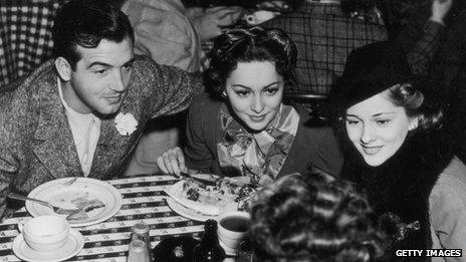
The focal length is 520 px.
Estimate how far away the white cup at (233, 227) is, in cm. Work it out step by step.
Edge pixels: (233, 211), (233, 249)
Physical size across the view ≈ 17.3 cm
Size in pixels = 249 − 211 = 38 px
Depth = focal length × physical size ÷ size in pixels = 520 × 17.3 ÷ 38 = 236.7 cm
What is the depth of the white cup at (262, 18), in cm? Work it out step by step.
Edge pixels: (247, 22), (272, 11)
Physical size across the view ≈ 26.6 cm
Size in pixels = √((272 − 247)² + (22 − 11)²) = 27 px
Depth = focal length × physical size ÷ size in pixels = 520 × 26.6 ÷ 27 = 512.3 cm
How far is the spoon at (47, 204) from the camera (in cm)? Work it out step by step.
Edge pixels: (8, 196), (77, 210)
Physical size across the view ≈ 33.9 cm
Size in pixels = √((77 − 8)² + (210 − 196)²) = 70 px
Depth = focal length × physical size ÷ size in pixels = 520 × 33.9 ÷ 70 = 251.8 cm
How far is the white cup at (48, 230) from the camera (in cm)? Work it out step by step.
Edge pixels: (21, 232), (68, 232)
Physical size across the view ≈ 20.1 cm
Size in pixels = 68 − 21 = 47 px
Depth = focal length × physical size ÷ size in pixels = 520 × 20.1 ÷ 47 = 222.4 cm
